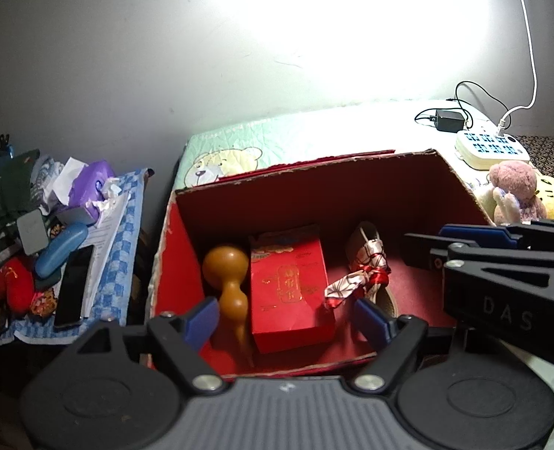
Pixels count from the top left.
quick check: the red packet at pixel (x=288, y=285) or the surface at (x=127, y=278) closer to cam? The red packet at pixel (x=288, y=285).
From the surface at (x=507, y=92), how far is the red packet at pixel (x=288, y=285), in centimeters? 92.0 centimeters.
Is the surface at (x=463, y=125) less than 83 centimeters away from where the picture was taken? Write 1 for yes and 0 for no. 1
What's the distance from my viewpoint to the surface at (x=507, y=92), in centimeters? 57.4 centimeters.
